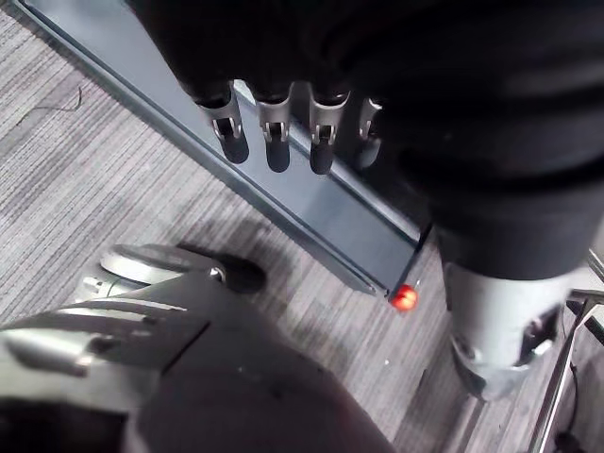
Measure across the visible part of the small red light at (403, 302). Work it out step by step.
Physical span ≈ 6.1 cm
Edge pixels: (398, 310), (414, 289)
Apparent span = √((414 - 398)² + (310 - 289)²) = 26 px
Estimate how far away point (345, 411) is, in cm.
12.8
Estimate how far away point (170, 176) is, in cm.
56.1
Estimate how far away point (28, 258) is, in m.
0.481
